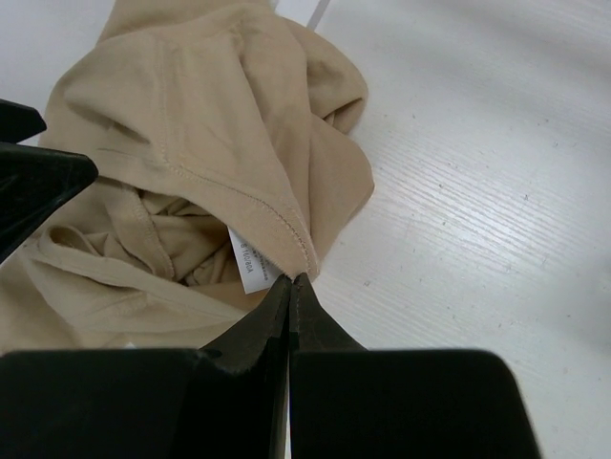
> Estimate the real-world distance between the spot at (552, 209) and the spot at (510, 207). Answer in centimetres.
Best guess: 2.9 centimetres.
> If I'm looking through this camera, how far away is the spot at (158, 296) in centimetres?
Somewhere near 20.4 centimetres.
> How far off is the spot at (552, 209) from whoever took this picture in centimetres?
The depth is 26.8 centimetres.
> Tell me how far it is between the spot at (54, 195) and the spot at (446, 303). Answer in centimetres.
approx 24.8 centimetres
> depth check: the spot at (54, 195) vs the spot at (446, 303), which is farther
The spot at (446, 303) is deeper.
